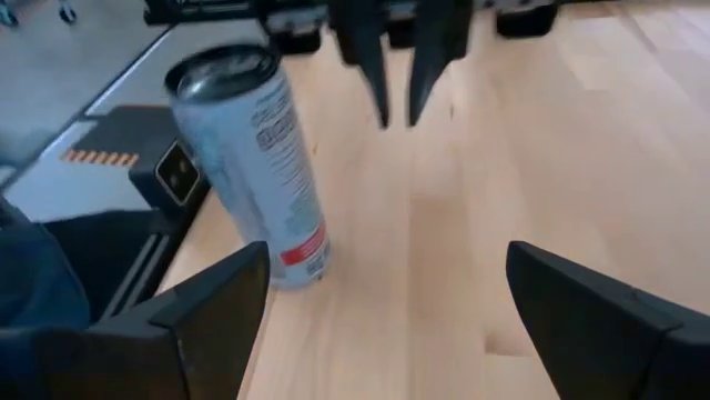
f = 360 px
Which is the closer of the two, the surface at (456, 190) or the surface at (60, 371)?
surface at (60, 371)
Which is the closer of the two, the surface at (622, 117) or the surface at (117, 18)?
surface at (622, 117)
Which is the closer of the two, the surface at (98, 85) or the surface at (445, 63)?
surface at (445, 63)
